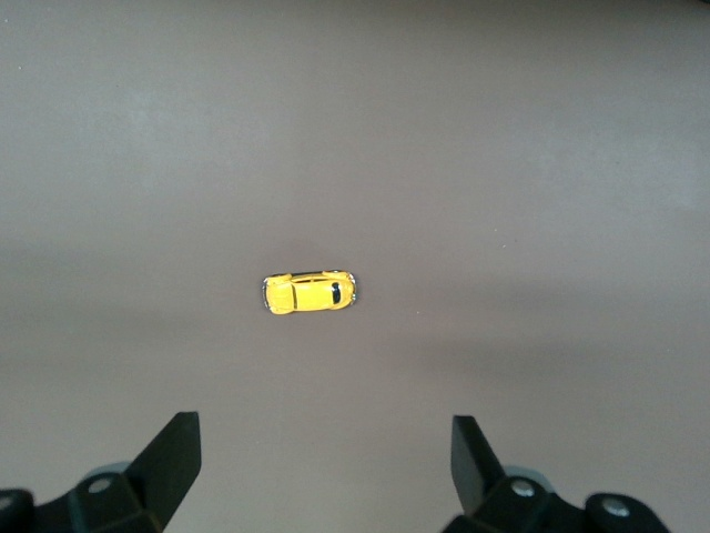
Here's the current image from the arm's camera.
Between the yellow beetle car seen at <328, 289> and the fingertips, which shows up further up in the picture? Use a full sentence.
In the picture, the yellow beetle car seen at <328, 289> appears further up.

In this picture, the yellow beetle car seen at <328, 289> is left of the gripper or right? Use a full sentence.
Compared with the jaws, the yellow beetle car seen at <328, 289> is off to the left.

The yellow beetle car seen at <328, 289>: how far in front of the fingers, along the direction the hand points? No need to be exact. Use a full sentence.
Moving straight along its axis, the tool tip reaches the level of the yellow beetle car seen at <328, 289> after 337mm.

